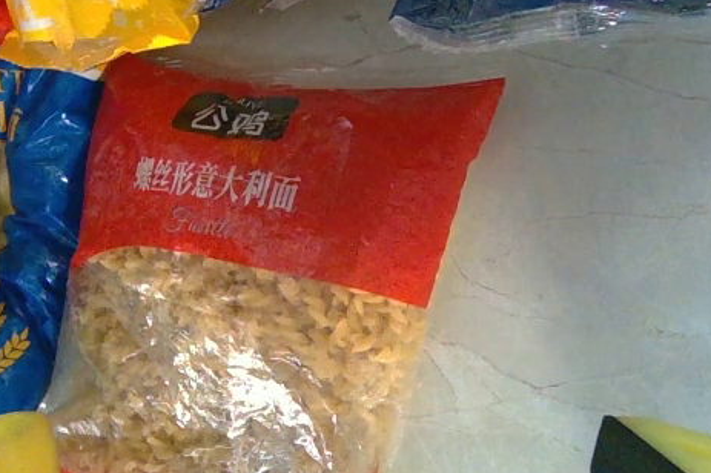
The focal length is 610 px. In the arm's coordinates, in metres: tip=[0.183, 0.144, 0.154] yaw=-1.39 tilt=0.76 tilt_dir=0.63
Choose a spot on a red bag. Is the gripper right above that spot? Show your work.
Red bag: pixel (295, 188)
Where the gripper would land: (474, 388)
Error right in the picture: about -0.050 m
Error up in the picture: about 0.071 m
Picture right, in the arm's axes = (cos(yaw), sin(yaw)) = (cos(-1.39), sin(-1.39)) = (0.180, -0.984)
Picture up, in the arm's axes = (-sin(yaw), cos(yaw)) = (0.984, 0.180)
Move = error right * picture right + error up * picture up = -0.050 * (0.180, -0.984) + 0.071 * (0.984, 0.180) = (0.061, 0.062) m
Target = tip + move = (0.183, 0.144) + (0.061, 0.062) = (0.244, 0.206) m
Distance to move = sqrt(0.061^2 + 0.062^2) = 0.087 m
Lined up (within 0.02 m)? 0.087 >= 0.02, so no
